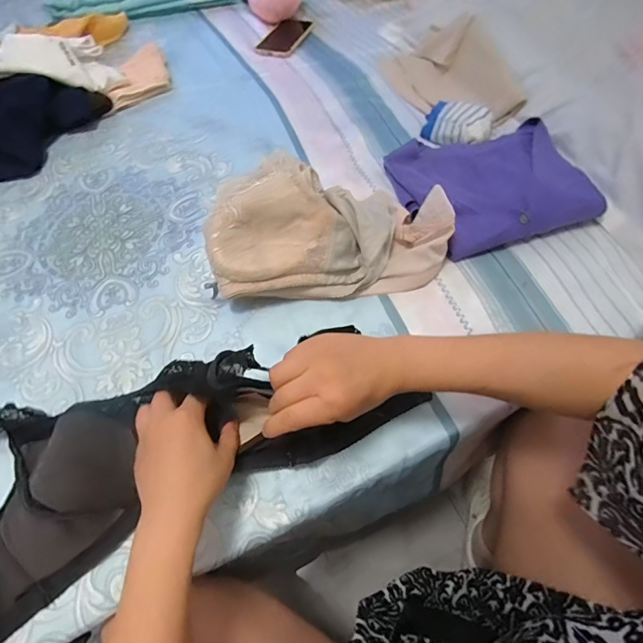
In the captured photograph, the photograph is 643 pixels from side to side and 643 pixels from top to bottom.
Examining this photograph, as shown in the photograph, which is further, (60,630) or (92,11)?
(92,11)

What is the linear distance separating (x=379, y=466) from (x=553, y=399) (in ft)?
0.568

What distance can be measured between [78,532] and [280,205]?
0.373 meters

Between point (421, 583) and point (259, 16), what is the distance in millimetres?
1088

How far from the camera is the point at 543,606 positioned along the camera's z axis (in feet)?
1.397

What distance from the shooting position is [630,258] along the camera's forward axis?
511 mm

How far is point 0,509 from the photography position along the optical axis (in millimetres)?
373

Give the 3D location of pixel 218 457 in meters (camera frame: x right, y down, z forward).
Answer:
(-0.088, 0.116, 0.340)

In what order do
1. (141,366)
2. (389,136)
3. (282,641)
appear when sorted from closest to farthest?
1. (282,641)
2. (141,366)
3. (389,136)

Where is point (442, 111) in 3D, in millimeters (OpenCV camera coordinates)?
(195, -339, 642)

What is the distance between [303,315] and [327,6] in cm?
83.5

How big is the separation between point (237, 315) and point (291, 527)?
0.798 feet

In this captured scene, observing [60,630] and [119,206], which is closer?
[60,630]

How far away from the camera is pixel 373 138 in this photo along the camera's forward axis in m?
0.660

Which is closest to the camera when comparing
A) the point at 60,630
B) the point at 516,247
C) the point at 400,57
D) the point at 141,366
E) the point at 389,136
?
the point at 60,630

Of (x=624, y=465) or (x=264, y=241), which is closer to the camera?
(x=624, y=465)

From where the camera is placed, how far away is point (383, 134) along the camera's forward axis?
665mm

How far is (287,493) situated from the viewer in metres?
0.387

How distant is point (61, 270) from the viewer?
20.64 inches

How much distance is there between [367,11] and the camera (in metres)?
0.886

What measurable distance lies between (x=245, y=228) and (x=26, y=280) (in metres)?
0.309

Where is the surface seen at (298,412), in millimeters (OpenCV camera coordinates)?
(-19, 72, 314)

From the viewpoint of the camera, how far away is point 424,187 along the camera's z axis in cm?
54.0
